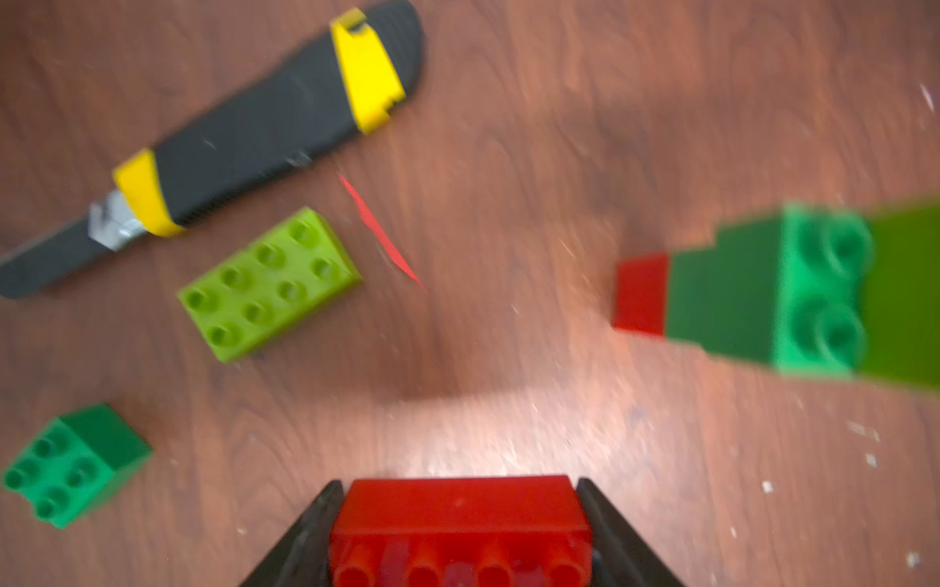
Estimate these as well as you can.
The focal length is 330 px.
Give me a length estimate for the green square located at <295, 267>. Answer: 2.6 inches.
What depth would a depth sensor at the camera report for the green square located at <295, 267>? Answer: 5.4 inches.
Checking: how far is the black-and-yellow utility knife from my camera right now? Answer: 5.4 inches.
